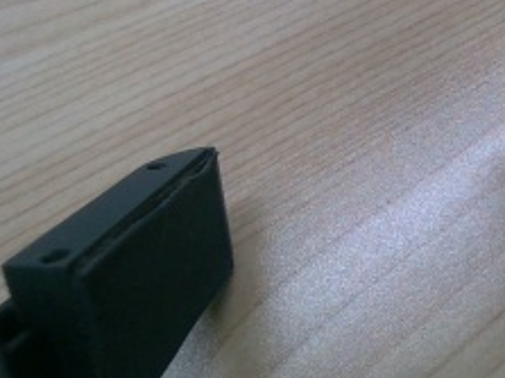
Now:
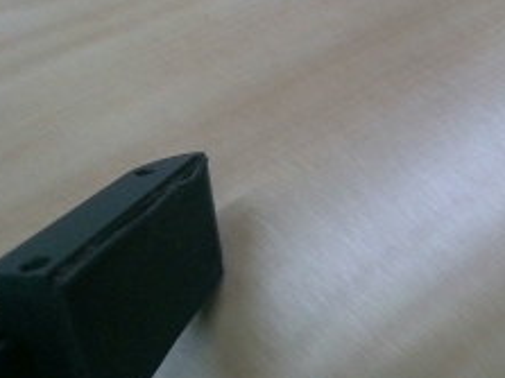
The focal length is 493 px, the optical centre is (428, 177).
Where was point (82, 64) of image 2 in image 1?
[5, 77]
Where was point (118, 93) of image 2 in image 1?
[41, 106]
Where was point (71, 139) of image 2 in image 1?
out of view
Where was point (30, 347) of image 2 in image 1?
on the gripper
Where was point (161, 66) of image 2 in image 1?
[86, 78]
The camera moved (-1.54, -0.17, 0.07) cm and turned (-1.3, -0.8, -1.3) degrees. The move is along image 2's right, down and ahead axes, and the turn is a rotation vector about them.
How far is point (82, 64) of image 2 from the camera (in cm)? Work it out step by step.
Match in image 1: (5, 77)
Lens distortion: small
Corrected for the turn = (5, 77) rotated by (1.3, 0.8, 1.3) degrees = (17, 57)
Disparity in x = 17 - 82 = -65 px
Pixels from centre = 17 - 428 = -411 px
Depth = (focal length * move right - pixels from centre * move ahead) / disparity = (493 * (-1.54) - (-411) * 0.07) / (-65) = (-759.22 - (-28.77)) / (-65) = -730.45 / (-65) = 11.2 cm
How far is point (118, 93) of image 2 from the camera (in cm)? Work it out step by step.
Match in image 1: (41, 106)
Lens distortion: small
Corrected for the turn = (41, 106) rotated by (1.3, 0.8, 1.3) degrees = (52, 87)
Disparity in x = 52 - 118 = -66 px
Pixels from centre = 52 - 428 = -376 px
Depth = (focal length * move right - pixels from centre * move ahead) / disparity = (493 * (-1.54) - (-376) * 0.07) / (-66) = (-759.22 - (-26.32)) / (-66) = -732.9 / (-66) = 11.1 cm
